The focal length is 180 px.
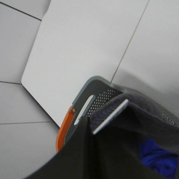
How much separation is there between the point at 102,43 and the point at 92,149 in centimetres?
64.4

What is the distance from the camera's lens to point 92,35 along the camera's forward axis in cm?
75.1

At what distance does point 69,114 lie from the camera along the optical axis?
53.0 centimetres

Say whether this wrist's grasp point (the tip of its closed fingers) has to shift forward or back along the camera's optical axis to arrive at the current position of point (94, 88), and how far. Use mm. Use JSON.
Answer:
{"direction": "forward", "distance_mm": 377}

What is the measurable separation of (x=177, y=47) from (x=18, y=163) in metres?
0.708

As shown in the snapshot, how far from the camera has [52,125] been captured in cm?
96.8

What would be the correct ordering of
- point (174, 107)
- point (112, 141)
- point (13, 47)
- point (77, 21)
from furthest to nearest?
1. point (13, 47)
2. point (77, 21)
3. point (174, 107)
4. point (112, 141)

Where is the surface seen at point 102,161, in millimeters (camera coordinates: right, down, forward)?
(5, 28, 73)

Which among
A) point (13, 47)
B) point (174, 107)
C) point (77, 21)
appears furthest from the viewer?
point (13, 47)

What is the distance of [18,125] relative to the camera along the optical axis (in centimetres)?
88.5

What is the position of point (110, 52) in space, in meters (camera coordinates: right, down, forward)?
(0.078, -0.141, 0.685)

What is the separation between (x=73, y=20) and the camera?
0.836m

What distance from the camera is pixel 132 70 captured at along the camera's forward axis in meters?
0.617

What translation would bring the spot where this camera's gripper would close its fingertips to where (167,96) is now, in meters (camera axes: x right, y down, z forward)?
(0.225, -0.006, 0.415)

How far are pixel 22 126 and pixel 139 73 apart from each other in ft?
1.991

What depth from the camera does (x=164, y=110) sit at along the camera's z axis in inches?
20.40

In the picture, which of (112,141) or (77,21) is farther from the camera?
(77,21)

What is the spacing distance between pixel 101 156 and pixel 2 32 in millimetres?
981

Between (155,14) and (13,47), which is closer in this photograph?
(155,14)

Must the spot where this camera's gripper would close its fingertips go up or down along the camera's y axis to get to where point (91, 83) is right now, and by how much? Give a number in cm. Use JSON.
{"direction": "up", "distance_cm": 4.3}

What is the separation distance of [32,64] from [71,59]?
0.321 m

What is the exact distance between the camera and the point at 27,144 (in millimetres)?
829

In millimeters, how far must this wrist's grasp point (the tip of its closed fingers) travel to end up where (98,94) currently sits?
412

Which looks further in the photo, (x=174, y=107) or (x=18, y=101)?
(x=18, y=101)

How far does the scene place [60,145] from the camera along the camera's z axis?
0.571 m

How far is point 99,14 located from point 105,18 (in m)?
0.045

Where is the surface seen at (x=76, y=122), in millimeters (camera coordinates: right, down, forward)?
(-40, 104, 581)
